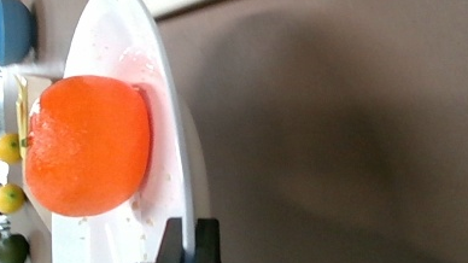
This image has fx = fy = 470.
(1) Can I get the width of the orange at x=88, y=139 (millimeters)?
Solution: Somewhere near 58 millimeters.
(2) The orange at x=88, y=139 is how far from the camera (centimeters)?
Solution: Depth: 21.2 centimeters.
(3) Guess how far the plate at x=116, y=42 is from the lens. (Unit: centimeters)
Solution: Depth: 25.1 centimeters.
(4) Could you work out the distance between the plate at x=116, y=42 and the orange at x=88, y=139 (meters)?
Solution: Best guess: 0.061 meters.
